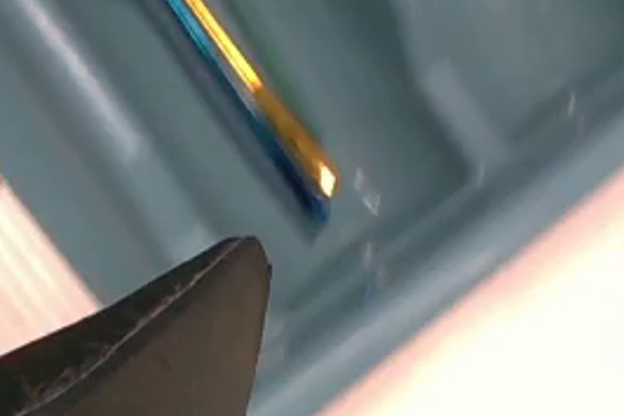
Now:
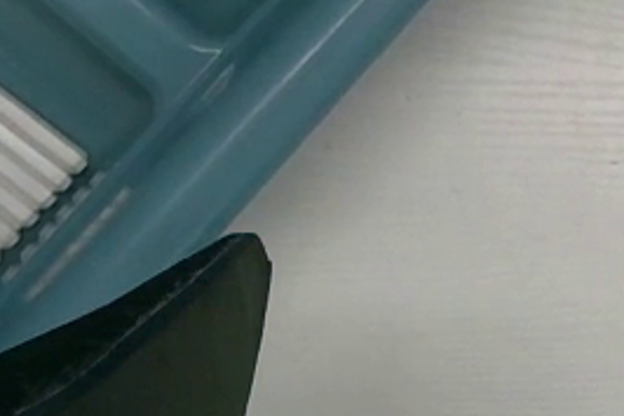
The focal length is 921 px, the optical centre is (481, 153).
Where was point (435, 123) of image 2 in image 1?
[404, 402]
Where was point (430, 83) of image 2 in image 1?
[407, 371]
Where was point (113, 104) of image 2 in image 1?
hidden
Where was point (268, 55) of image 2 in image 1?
[322, 341]
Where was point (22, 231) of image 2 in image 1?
out of view
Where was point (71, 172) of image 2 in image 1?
hidden
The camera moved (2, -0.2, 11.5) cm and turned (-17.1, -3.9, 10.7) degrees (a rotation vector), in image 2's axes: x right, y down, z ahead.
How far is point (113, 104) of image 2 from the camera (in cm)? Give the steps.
Match in image 1: hidden, so can't triangulate
Depth by eye ≈ 25.2 cm
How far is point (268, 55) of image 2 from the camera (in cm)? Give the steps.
Match in image 1: (322, 341)
Lens distortion: small
With the camera's turn undone = (322, 341) rotated by (17.1, 3.9, -10.7) degrees = (400, 84)
Parallax in x = 400 - 268 = 132 px
Pixels from centre = 400 - 481 = -81 px
Depth = (focal length × move right - pixels from centre × move ahead) / parallax = (921 × 2 - (-81) × 11.5) / 132 = (1842 - (-931.5)) / 132 = 2773.5 / 132 = 21.0 cm
